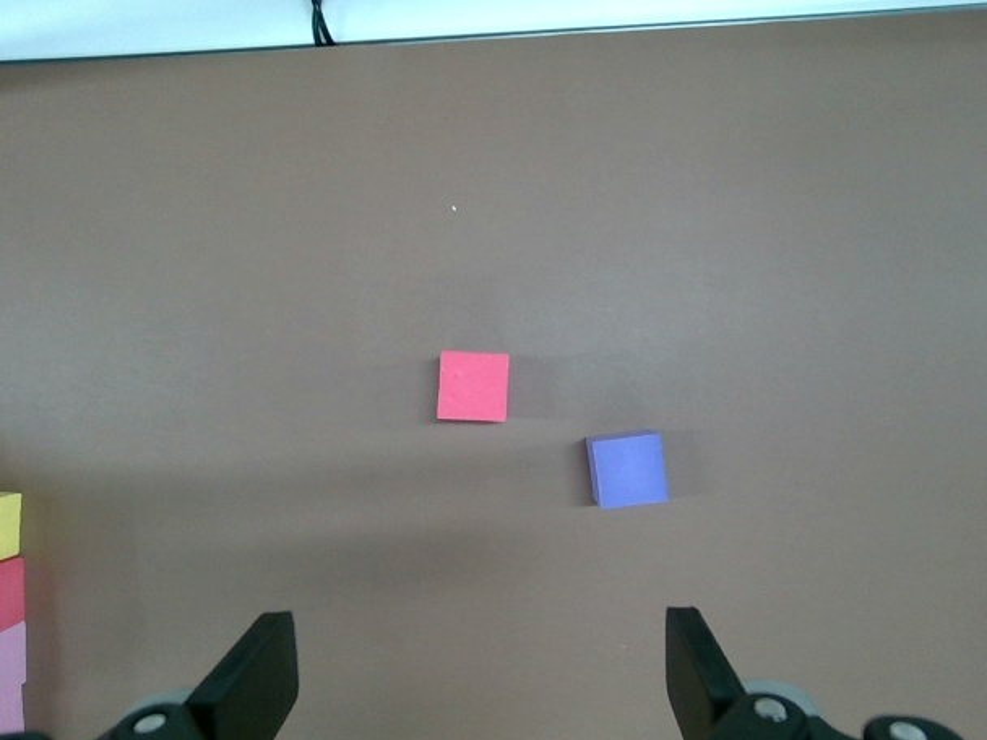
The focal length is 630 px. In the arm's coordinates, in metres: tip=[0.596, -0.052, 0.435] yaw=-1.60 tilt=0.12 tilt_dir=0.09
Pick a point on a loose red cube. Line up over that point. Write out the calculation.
Loose red cube: pixel (473, 388)
Spot straight below the gripper: (515, 456)
Gap right in the image ≈ -0.034 m
Gap up in the image ≈ 0.065 m
Image right, in the arm's axes = (cos(yaw), sin(yaw)) = (cos(-1.60), sin(-1.60)) = (-0.029, -1.000)
Image up, in the arm's axes = (-sin(yaw), cos(yaw)) = (1.000, -0.029)
Move = gap right * image right + gap up * image up = -0.034 * (-0.029, -1.000) + 0.065 * (1.000, -0.029) = (0.066, 0.032) m
Goal = tip + move = (0.596, -0.052) + (0.066, 0.032) = (0.662, -0.020) m
Distance to move = sqrt(0.066^2 + 0.032^2) = 0.073 m
Lined up to begin with (within 0.02 m)? 0.073 >= 0.02, so no
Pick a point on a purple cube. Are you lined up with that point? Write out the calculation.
Purple cube: pixel (625, 471)
Spot straight below the gripper: (515, 456)
Gap right in the image ≈ 0.097 m
Gap up in the image ≈ -0.008 m
Image right, in the arm's axes = (cos(yaw), sin(yaw)) = (cos(-1.60), sin(-1.60)) = (-0.029, -1.000)
Image up, in the arm's axes = (-sin(yaw), cos(yaw)) = (1.000, -0.029)
Move = gap right * image right + gap up * image up = 0.097 * (-0.029, -1.000) + (-0.008) * (1.000, -0.029) = (-0.011, -0.097) m
Goal = tip + move = (0.596, -0.052) + (-0.011, -0.097) = (0.585, -0.149) m
Distance to move = sqrt((-0.011)^2 + (-0.097)^2) = 0.098 m
Lined up (within 0.02 m)? 0.098 >= 0.02, so no
